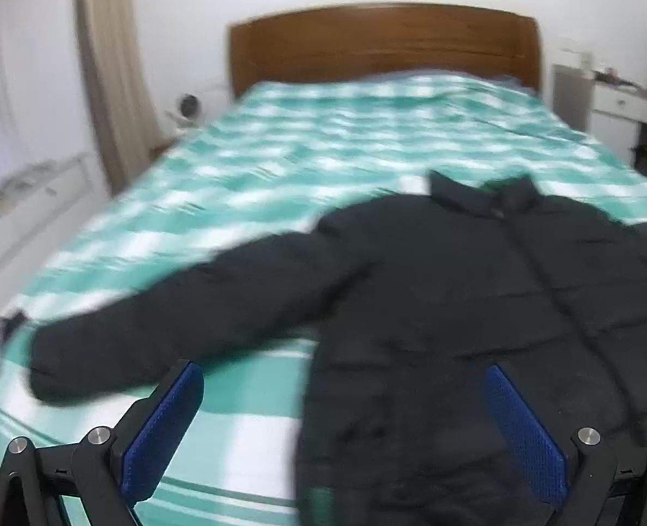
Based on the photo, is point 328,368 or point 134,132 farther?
point 134,132

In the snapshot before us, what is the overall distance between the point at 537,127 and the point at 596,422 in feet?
3.985

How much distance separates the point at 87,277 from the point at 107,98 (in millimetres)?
1800

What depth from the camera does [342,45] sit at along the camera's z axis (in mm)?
1584

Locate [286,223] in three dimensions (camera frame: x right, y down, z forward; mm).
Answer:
(-64, -67, 574)

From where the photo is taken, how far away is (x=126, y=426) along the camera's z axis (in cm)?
7.0

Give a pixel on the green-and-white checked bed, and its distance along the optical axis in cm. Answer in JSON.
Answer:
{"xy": [344, 146], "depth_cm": 95.8}

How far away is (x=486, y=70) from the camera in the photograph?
1.505 m

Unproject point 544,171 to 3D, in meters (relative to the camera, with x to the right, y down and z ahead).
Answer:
(0.561, -0.236, 0.701)

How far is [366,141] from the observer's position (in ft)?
3.253

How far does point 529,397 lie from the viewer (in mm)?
77

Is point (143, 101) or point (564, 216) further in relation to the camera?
point (143, 101)

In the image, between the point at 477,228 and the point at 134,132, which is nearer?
the point at 477,228

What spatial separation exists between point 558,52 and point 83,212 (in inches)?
124.54

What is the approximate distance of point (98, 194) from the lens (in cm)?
184.5

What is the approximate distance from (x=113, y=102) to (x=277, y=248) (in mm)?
2078

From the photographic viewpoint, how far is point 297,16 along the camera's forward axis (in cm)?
153.6

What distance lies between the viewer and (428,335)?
296mm
